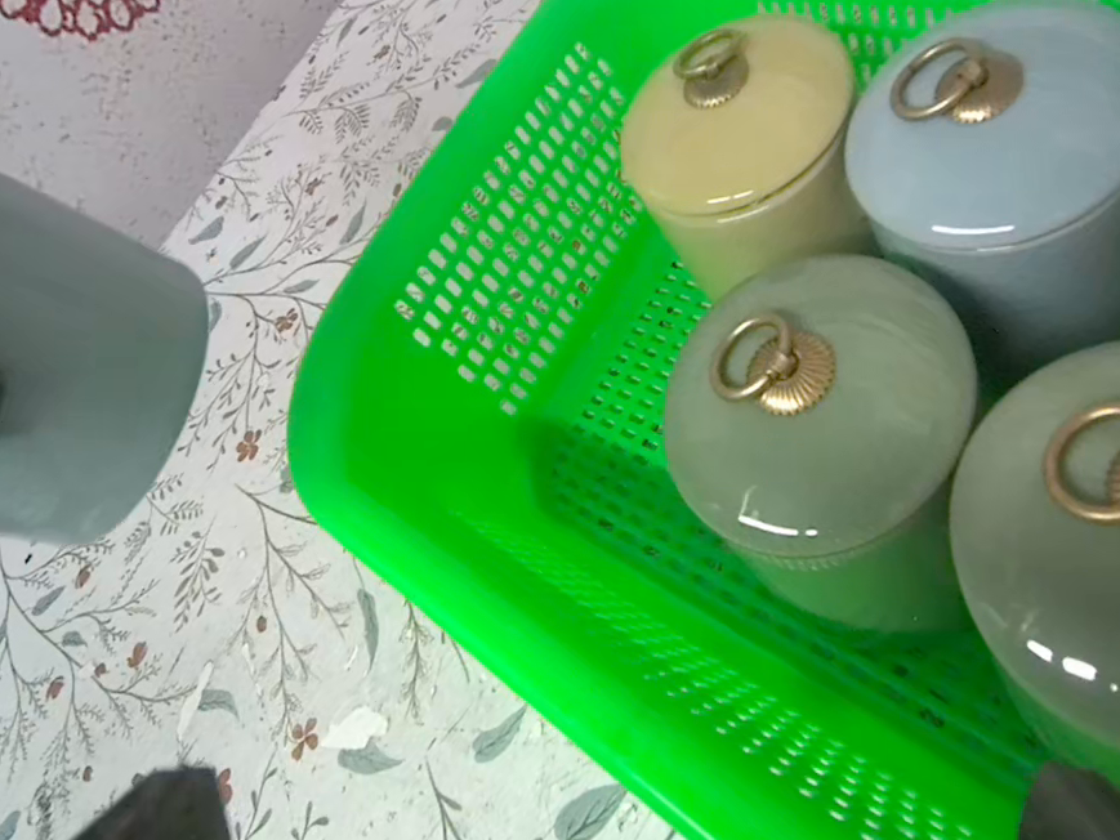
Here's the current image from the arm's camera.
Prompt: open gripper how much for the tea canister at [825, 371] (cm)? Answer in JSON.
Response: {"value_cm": 7.2}

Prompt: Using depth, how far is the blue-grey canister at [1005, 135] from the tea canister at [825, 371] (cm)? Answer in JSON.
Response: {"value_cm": 7.6}

